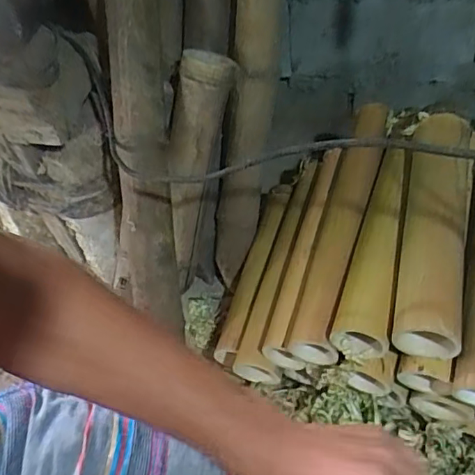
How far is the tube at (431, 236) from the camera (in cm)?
66.3
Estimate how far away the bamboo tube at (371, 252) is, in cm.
69.6
